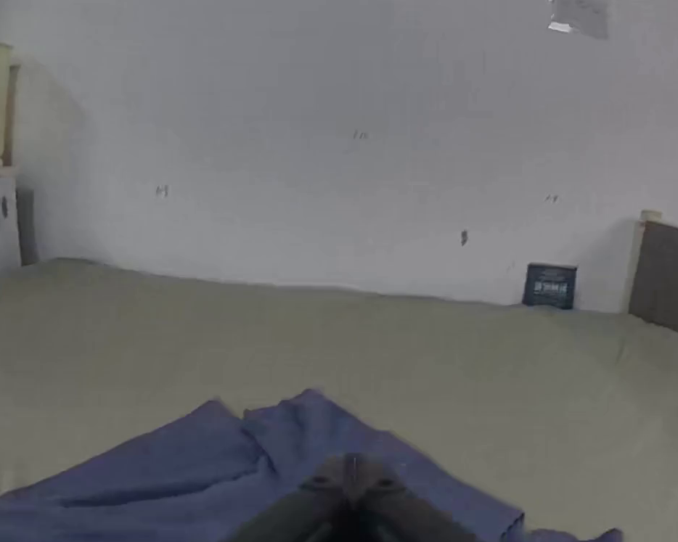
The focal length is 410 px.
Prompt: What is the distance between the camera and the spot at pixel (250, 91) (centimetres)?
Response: 117.6 cm

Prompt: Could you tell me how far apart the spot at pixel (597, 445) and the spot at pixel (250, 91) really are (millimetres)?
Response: 1242 mm

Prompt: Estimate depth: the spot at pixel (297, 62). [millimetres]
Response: 1144 mm

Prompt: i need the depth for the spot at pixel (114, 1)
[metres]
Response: 1.130 m

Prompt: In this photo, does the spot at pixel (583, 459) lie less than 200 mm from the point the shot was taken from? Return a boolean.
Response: false

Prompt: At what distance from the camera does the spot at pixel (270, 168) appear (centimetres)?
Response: 122.5 cm

